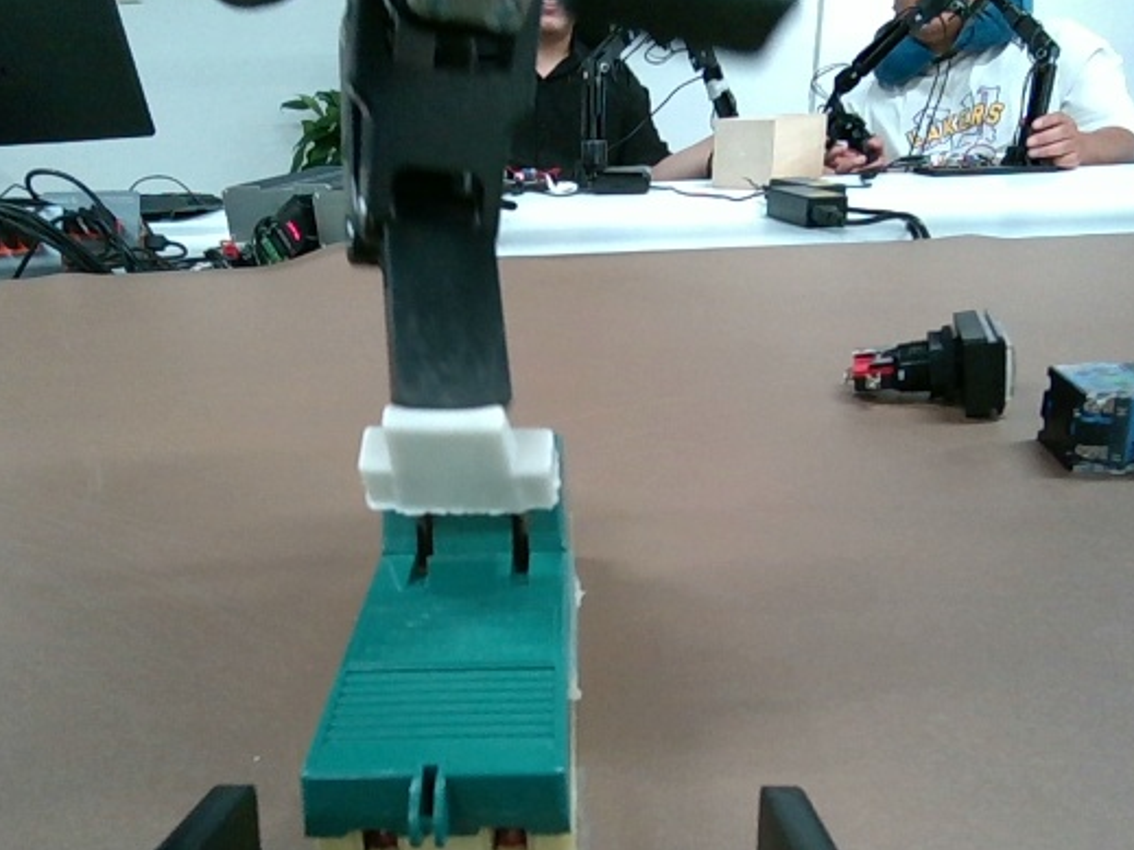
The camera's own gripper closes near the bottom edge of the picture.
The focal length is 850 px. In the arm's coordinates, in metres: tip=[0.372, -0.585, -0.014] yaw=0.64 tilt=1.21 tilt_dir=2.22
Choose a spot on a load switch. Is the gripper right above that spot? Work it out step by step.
Load switch: pixel (442, 715)
Where the gripper would land: (508, 834)
Gap right in the picture ~ -0.008 m
Gap up in the picture ~ -0.006 m, ignoring height (the point only appears above the landing spot because of the viewpoint)
Picture right, in the arm's axes = (cos(yaw), sin(yaw)) = (cos(0.64), sin(0.64)) = (0.802, 0.597)
Picture up, in the arm's axes = (-sin(yaw), cos(yaw)) = (-0.597, 0.802)
Move = gap right * picture right + gap up * picture up = -0.008 * (0.802, 0.597) + (-0.006) * (-0.597, 0.802) = (-0.003, -0.010) m
New position = tip + move = (0.372, -0.585) + (-0.003, -0.010) = (0.369, -0.595) m
Length of the move = sqrt((-0.003)**2 + (-0.010)**2) = 0.010 m
Lined up (within 0.02 m)? 0.010 < 0.02, so yes
